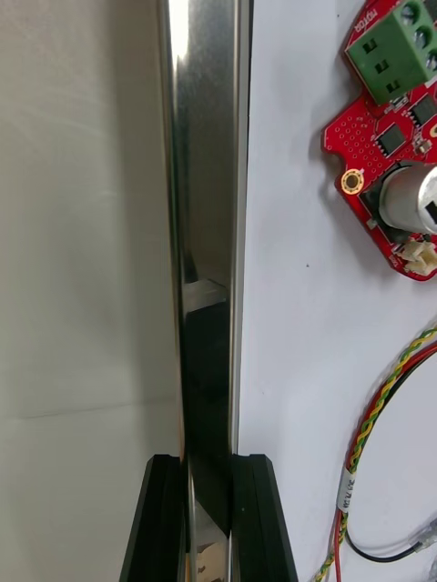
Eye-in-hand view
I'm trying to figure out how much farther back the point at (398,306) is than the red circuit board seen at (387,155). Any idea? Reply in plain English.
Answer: About 0.026 m.
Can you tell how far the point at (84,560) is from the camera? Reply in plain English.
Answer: Close to 0.153 m.
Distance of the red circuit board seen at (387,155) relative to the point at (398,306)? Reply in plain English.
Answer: Roughly 0.056 m.
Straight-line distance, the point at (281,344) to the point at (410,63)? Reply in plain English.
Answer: roughly 0.091 m
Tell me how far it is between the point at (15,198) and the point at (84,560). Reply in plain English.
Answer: Just about 0.153 m.
